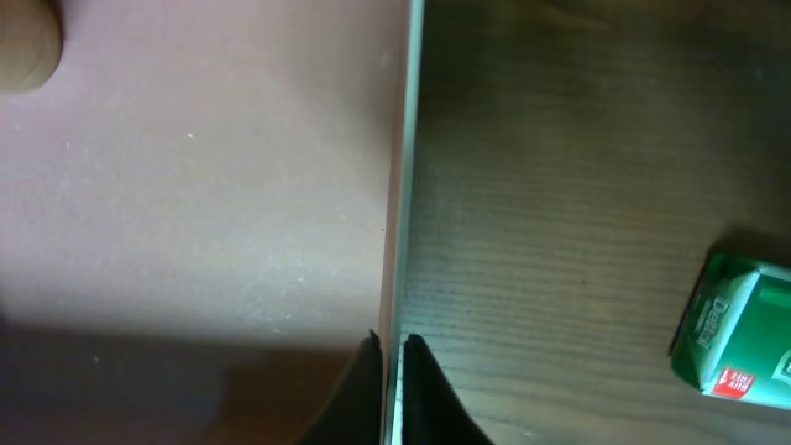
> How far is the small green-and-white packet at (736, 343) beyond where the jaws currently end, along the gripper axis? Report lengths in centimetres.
4.9 centimeters
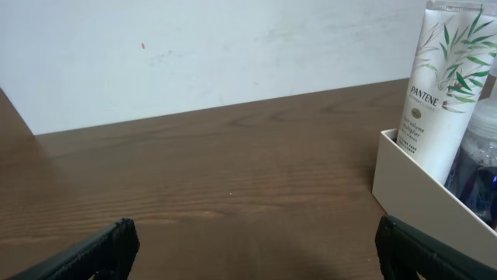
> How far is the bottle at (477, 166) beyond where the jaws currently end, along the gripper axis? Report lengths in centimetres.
11.1 centimeters
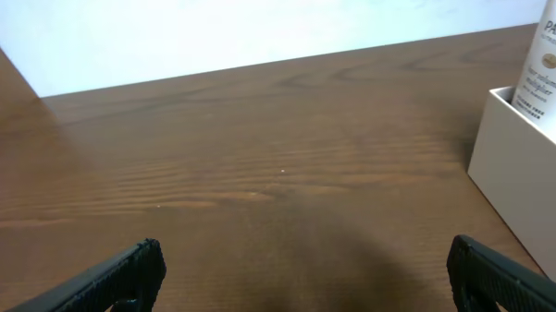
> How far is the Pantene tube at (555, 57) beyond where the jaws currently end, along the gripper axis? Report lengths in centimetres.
11.6 centimeters
